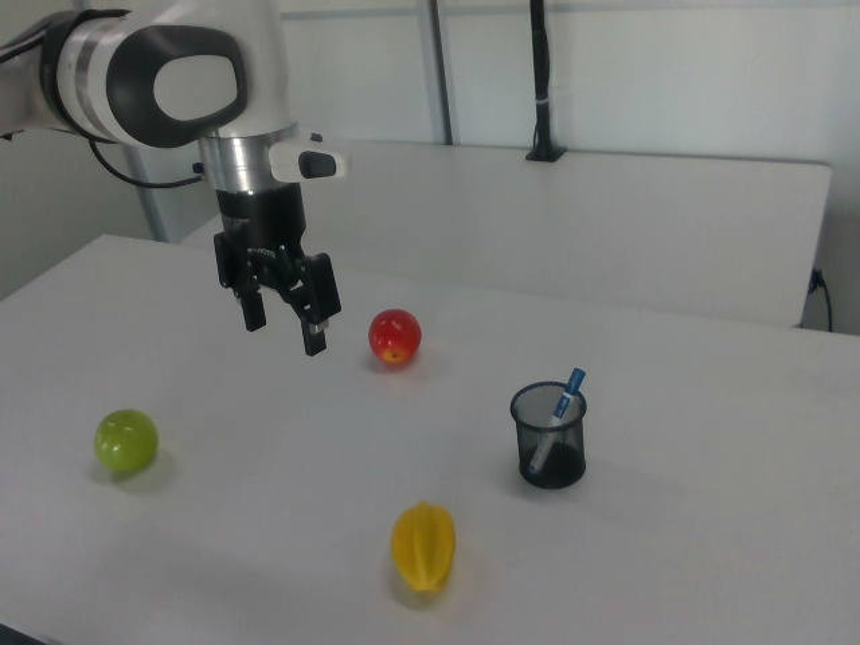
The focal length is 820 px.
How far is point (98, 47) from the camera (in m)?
0.596
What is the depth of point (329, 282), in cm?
74.9
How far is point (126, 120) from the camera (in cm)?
59.7
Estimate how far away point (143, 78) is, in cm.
58.6
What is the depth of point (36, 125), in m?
0.662
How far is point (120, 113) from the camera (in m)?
0.595
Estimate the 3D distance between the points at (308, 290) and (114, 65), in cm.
24.9
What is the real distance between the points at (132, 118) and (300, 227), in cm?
19.3
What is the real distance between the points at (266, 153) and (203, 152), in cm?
5.8
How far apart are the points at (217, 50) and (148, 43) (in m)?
0.052
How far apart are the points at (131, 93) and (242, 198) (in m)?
0.155
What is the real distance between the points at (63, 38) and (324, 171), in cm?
22.6
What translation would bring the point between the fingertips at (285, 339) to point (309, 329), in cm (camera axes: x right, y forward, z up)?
3.1, -4.7, 1.0
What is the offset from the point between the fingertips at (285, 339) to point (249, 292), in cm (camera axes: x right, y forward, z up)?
-3.8, 0.6, 4.8
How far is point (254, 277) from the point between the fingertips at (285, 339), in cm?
7.2
